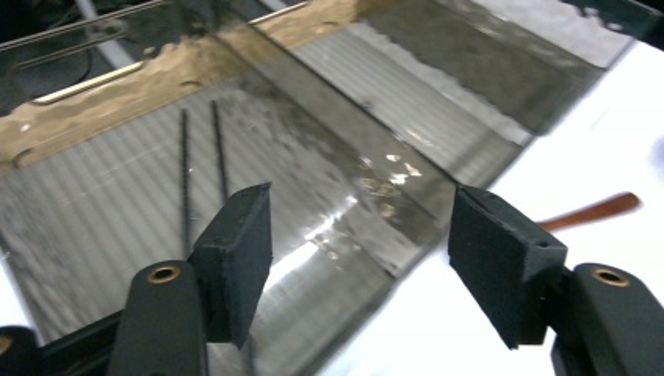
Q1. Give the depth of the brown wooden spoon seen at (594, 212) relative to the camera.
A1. 26.9 cm.

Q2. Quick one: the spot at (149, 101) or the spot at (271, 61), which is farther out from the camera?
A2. the spot at (149, 101)

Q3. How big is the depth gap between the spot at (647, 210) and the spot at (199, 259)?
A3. The gap is 21.5 cm.

